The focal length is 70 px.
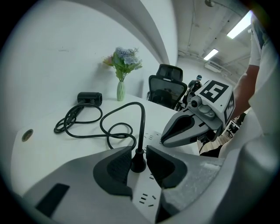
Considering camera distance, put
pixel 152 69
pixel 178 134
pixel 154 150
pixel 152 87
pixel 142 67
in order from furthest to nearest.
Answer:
pixel 152 69 > pixel 152 87 > pixel 142 67 > pixel 178 134 > pixel 154 150

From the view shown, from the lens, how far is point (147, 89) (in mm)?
1189

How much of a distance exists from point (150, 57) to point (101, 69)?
0.87 meters

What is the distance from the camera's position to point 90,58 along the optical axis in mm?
263

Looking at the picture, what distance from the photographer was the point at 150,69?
1.00m

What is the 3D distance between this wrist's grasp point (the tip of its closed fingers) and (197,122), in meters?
0.12

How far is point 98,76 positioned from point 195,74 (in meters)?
4.82

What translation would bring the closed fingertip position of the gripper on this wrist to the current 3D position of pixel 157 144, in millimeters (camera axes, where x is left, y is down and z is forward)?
(-36, 30, 45)

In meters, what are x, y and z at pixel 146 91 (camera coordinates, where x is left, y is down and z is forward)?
(-0.123, -0.382, 1.192)

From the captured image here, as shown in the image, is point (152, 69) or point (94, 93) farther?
point (152, 69)

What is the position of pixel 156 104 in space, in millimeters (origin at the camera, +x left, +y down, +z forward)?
(-132, -60, 525)

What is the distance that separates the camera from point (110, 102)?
0.41m

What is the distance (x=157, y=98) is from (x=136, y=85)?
1.294 ft

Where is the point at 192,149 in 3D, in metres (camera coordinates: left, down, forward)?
(-0.192, 0.136, 0.185)

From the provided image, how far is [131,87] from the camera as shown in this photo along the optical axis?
749mm

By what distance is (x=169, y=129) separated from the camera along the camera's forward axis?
15.1 cm

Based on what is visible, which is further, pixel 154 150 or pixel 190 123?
pixel 190 123

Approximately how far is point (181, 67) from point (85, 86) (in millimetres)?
5125

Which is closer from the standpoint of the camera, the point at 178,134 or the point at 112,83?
the point at 178,134

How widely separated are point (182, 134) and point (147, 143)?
0.09 metres

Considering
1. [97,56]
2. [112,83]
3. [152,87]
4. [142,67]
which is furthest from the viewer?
[152,87]

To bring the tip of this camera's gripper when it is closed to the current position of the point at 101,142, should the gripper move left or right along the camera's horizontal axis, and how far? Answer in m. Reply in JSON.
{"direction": "left", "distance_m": 0.116}

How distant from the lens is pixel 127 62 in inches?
10.95

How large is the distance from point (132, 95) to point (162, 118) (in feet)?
1.23

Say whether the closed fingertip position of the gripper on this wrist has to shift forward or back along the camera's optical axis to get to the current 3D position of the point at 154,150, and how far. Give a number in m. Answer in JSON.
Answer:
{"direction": "back", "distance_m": 0.026}

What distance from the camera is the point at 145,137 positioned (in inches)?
6.57

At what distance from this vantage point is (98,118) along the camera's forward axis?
0.732 ft
